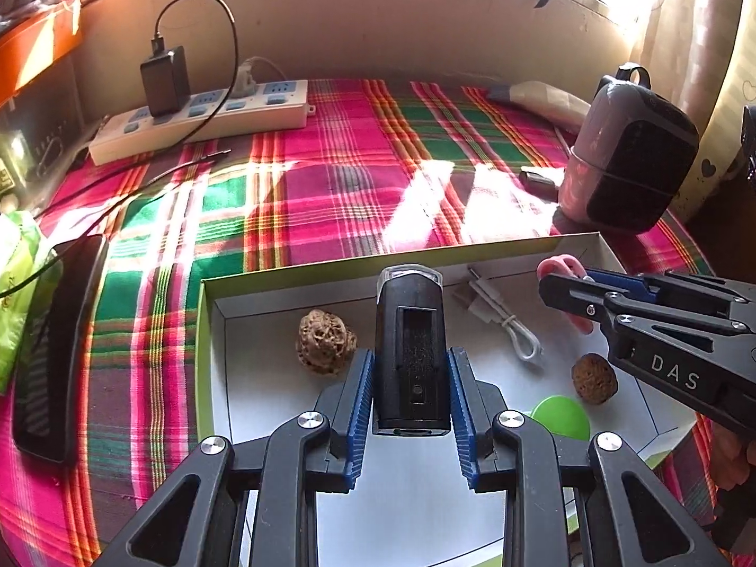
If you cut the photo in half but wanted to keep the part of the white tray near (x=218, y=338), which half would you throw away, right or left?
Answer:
Right.
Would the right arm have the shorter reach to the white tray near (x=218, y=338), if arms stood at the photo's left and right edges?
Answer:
No.
